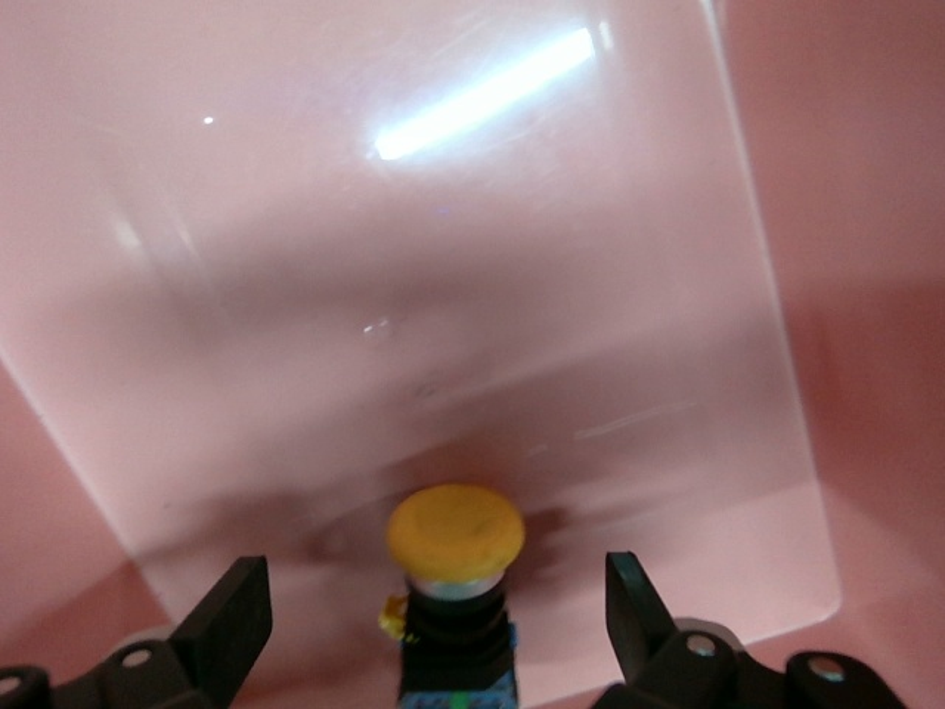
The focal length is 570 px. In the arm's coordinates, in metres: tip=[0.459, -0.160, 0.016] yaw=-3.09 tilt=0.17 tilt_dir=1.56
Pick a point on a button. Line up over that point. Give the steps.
Button: at (455, 593)
Spot straight below the gripper: (438, 564)
Gap right in the image: about 0.005 m
Gap up in the image: about -0.009 m
Image right, in the arm's axes = (cos(yaw), sin(yaw)) = (cos(-3.09), sin(-3.09)) = (-0.999, -0.052)
Image up, in the arm's axes = (-sin(yaw), cos(yaw)) = (0.052, -0.999)
Move = gap right * image right + gap up * image up = 0.005 * (-0.999, -0.052) + (-0.009) * (0.052, -0.999) = (-0.005, 0.009) m
New position = tip + move = (0.459, -0.160) + (-0.005, 0.009) = (0.454, -0.151) m
Length of the move = sqrt((-0.005)^2 + 0.009^2) = 0.010 m
Already lined up (within 0.02 m)? 0.010 < 0.02, so yes
